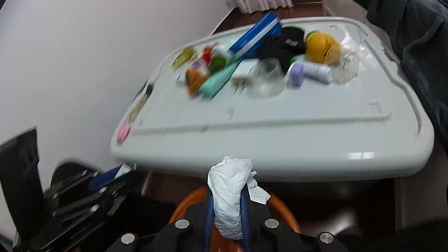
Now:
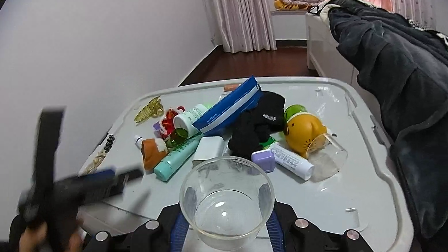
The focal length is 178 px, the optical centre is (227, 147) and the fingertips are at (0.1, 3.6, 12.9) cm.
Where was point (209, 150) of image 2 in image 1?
[245, 67]
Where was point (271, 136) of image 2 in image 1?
[295, 57]
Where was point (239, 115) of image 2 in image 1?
[266, 41]
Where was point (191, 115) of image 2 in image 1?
[225, 46]
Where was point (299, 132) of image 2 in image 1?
[316, 44]
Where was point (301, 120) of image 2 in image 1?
[316, 37]
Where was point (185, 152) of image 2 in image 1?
[226, 73]
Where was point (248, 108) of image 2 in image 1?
[271, 35]
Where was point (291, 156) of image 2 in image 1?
[313, 65]
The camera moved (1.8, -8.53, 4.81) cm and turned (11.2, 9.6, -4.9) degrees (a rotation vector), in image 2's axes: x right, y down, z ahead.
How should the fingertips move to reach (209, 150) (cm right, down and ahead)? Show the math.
Same point in image 1: (245, 67)
Lens distortion: too large to triangulate
Depth ≈ 27.2 cm
Right of the camera ≈ -2.9 cm
Down from the camera ≈ 0.4 cm
From the fingertips = (right, down, depth) − fingertips = (-2.9, 0.4, 27.2) − (0.1, 3.6, 12.9) = (-3.0, -3.2, 14.3) cm
Between the fingers? no
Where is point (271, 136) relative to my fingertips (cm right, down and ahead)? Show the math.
Same point in image 1: (295, 57)
Lens distortion: too large to triangulate
Depth ≈ 29.2 cm
Right of the camera = (x − centre x) × depth ÷ focal length = (271 − 227) × 29.2 ÷ 178 = 7.2 cm
Down from the camera = (y − centre y) × depth ÷ focal length = (136 − 147) × 29.2 ÷ 178 = -1.8 cm
From the fingertips = (right, down, depth) − fingertips = (7.2, -1.8, 29.2) − (0.1, 3.6, 12.9) = (7.1, -5.4, 16.3) cm
Between the fingers? no
